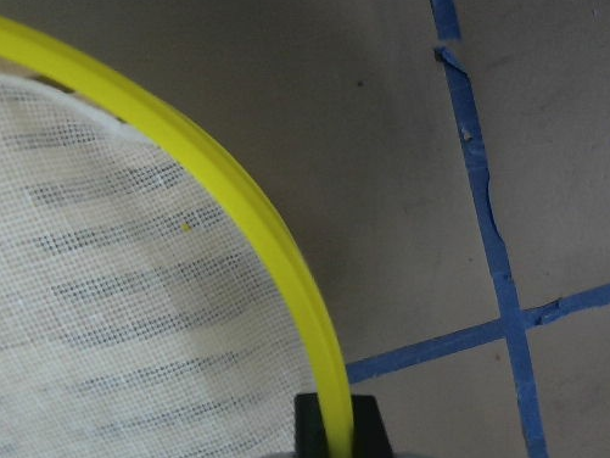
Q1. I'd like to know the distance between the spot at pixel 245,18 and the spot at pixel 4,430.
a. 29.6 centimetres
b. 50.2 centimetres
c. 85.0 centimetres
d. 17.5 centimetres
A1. d

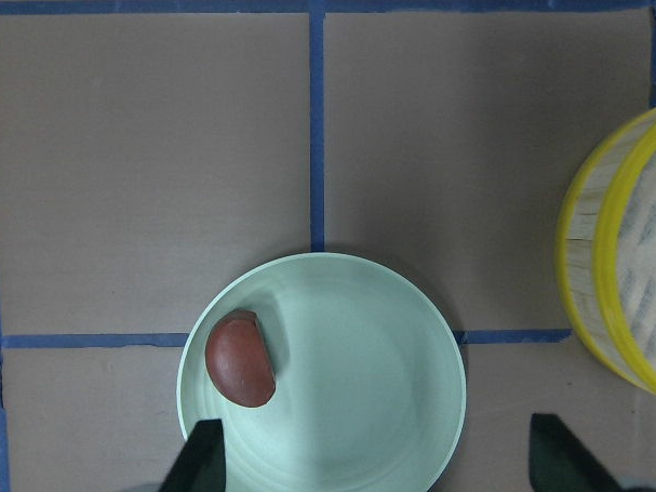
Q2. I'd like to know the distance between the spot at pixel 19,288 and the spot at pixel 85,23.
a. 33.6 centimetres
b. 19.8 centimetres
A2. b

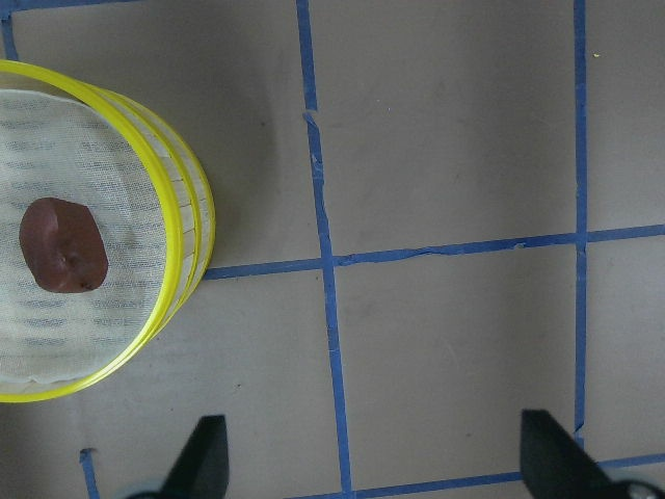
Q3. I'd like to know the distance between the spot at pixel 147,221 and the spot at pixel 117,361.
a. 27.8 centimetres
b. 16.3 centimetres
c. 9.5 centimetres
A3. c

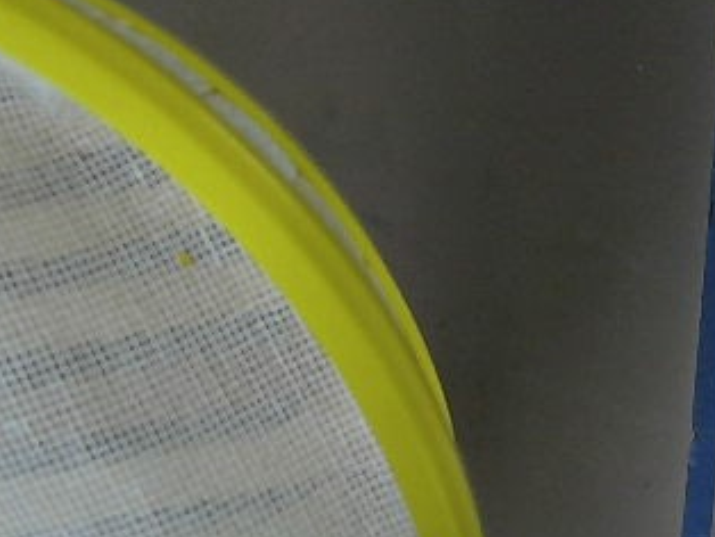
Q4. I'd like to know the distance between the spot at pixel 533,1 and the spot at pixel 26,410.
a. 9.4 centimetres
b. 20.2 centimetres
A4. b

